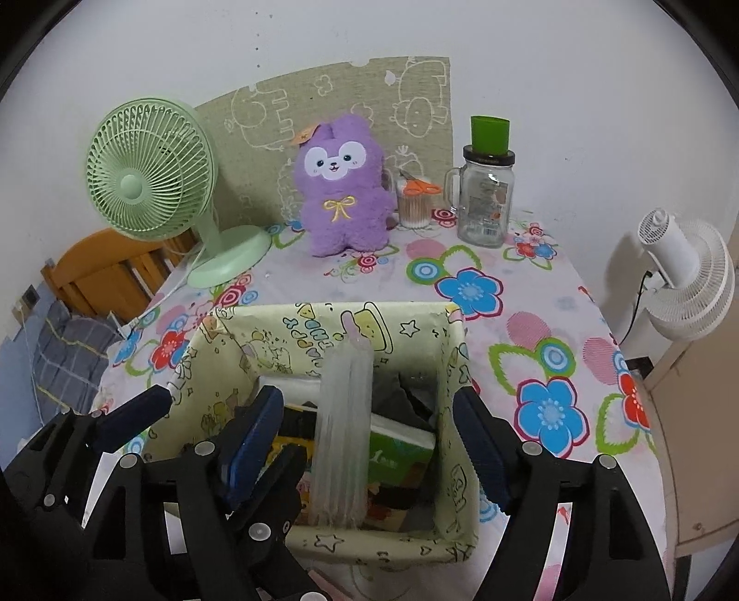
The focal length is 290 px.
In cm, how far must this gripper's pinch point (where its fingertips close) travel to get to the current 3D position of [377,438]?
3.7

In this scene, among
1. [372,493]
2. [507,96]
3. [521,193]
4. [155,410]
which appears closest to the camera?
[155,410]

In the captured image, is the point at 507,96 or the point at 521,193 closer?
the point at 507,96

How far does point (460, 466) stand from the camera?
113 millimetres

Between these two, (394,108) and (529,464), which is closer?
(529,464)

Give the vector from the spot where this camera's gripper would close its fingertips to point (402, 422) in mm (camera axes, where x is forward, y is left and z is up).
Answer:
(37, -21, -29)

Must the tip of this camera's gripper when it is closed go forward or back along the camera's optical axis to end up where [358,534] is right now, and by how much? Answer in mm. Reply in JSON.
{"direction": "back", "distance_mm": 25}

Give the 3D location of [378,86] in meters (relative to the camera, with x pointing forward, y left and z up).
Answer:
(0.336, -0.018, 0.357)

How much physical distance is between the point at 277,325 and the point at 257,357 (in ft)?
0.17

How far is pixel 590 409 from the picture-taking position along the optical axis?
196mm

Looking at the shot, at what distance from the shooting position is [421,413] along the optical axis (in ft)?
0.58

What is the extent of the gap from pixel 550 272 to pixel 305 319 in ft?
1.08

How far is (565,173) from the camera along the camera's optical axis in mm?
391

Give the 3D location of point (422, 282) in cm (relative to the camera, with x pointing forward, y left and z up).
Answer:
(34.5, -6.8, 4.2)

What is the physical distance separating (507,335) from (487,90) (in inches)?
15.19

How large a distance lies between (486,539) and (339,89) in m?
0.57

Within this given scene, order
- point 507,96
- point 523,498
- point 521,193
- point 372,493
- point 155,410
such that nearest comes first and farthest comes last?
point 523,498 → point 155,410 → point 372,493 → point 507,96 → point 521,193

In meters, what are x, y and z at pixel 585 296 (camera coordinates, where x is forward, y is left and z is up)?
(0.291, -0.286, 0.027)

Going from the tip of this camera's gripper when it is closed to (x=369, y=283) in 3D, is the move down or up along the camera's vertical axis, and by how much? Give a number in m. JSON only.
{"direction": "up", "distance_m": 0.078}

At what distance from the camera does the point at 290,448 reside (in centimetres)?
10.1

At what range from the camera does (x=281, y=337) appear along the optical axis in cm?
21.2

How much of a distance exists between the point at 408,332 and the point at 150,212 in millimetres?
346

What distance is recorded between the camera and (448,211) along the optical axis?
1.546 feet

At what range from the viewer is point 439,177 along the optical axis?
17.42 inches

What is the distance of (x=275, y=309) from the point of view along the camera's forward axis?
19.8 cm

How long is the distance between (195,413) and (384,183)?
37.9cm

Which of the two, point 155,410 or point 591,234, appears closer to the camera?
point 155,410
